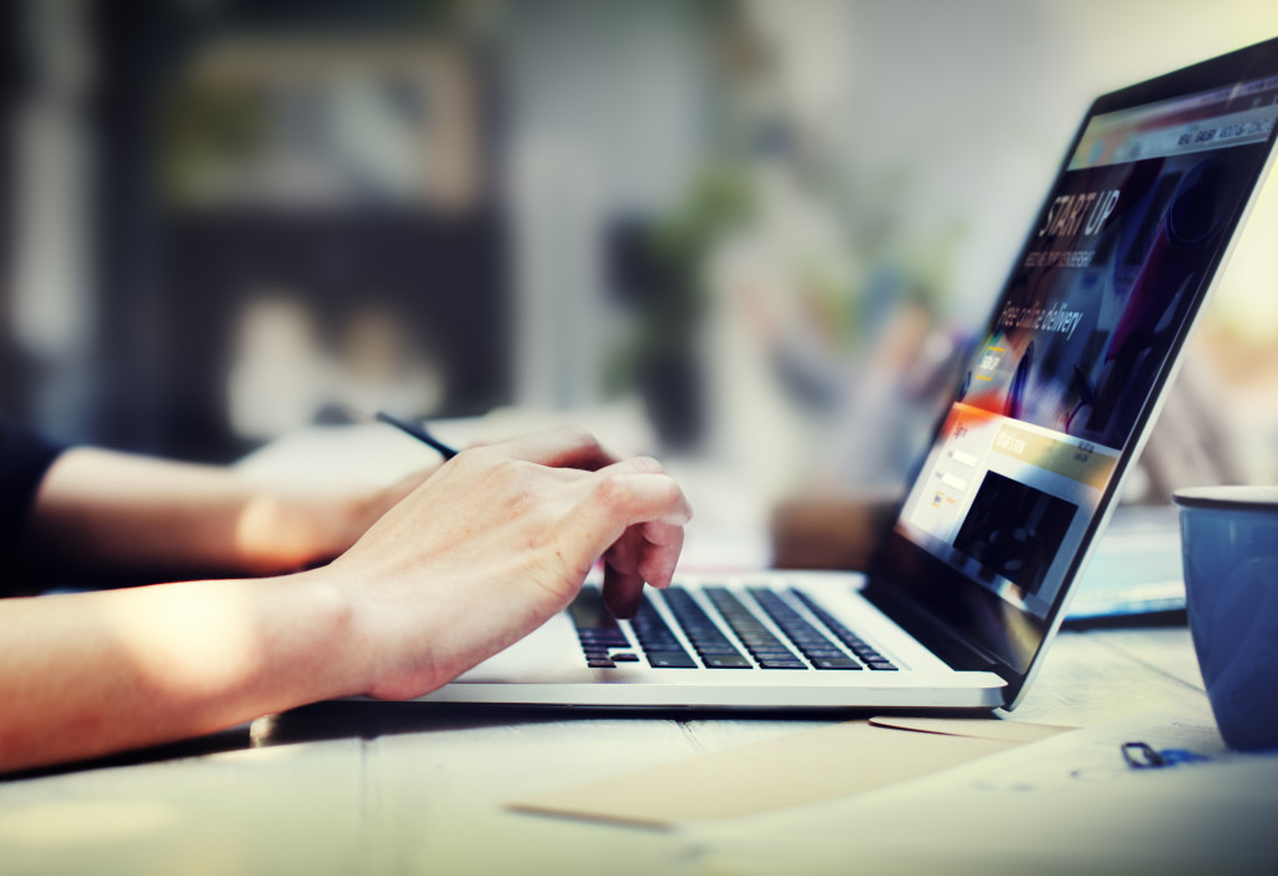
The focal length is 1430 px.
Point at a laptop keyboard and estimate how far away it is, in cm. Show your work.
Pixel: (714, 639)
Opposite edges: (574, 623), (896, 666)
Size in the image = √((896 - 574)² + (666 - 623)²) = 325 px
Physical size ≈ 11.4 cm
Depth = focal length · physical size / size in the image = 1430 · 11.4 / 325 = 50.2 cm
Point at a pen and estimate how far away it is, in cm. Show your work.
Pixel: (418, 433)
Opposite edges: (377, 412), (456, 454)
Size in the image = √((456 - 377)² + (454 - 412)²) = 89 px
Physical size ≈ 3.5 cm
Depth = focal length · physical size / size in the image = 1430 · 3.5 / 89 = 56.2 cm
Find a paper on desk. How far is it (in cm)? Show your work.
Pixel: (786, 771)
Opposite edges: (511, 806), (1062, 729)
Size in the image = √((1062 - 511)² + (806 - 729)²) = 556 px
Physical size ≈ 15.7 cm
Depth = focal length · physical size / size in the image = 1430 · 15.7 / 556 = 40.4 cm
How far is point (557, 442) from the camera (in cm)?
52.6
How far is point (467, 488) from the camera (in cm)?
48.5
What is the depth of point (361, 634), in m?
0.424
